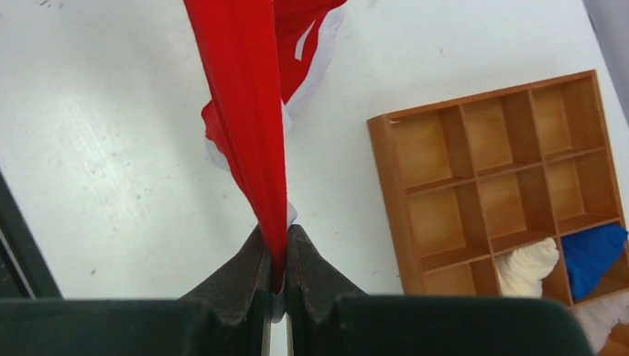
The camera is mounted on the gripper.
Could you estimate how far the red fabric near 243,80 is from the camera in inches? approx. 3.9 inches
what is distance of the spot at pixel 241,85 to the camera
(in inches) approx. 4.0 inches
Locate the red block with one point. red block not visible
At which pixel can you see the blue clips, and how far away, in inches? blue clips not found
